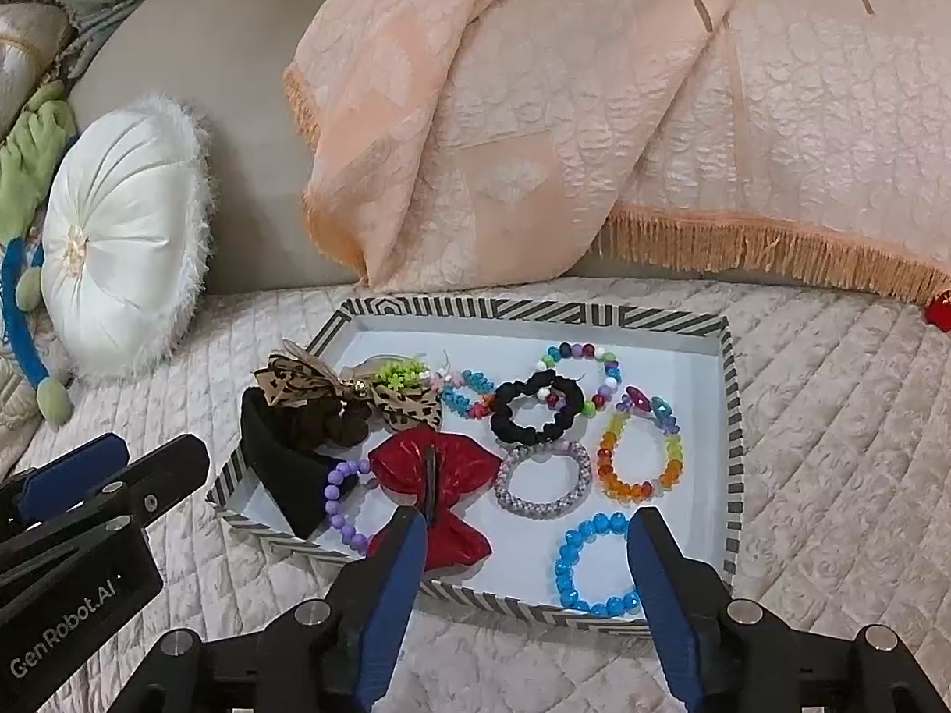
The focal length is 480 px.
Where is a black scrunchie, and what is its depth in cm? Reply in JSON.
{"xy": [573, 398], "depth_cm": 31.6}
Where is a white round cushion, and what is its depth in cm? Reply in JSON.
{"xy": [131, 194], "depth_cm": 38.3}
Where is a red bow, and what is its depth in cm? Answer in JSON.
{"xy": [465, 465], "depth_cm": 29.0}
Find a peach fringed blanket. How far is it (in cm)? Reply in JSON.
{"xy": [694, 60], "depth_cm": 28.9}
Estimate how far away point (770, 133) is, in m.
0.309
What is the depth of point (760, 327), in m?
0.367
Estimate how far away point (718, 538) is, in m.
0.243
